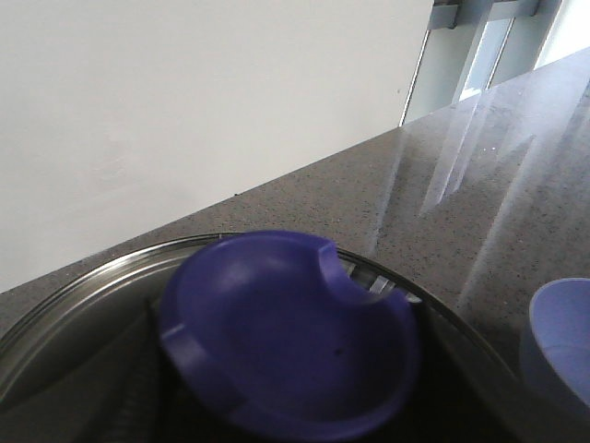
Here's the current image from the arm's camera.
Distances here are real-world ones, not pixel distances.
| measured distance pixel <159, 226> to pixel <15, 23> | 20.6 cm |
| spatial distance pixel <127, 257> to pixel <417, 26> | 54.1 cm |
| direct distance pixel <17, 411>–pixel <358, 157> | 56.3 cm |
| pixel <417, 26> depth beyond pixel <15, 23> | 34.6 cm |
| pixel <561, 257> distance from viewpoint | 48.2 cm |
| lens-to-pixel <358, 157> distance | 60.7 cm |
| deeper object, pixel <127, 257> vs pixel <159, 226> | pixel <159, 226> |
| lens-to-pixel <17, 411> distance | 6.5 cm |
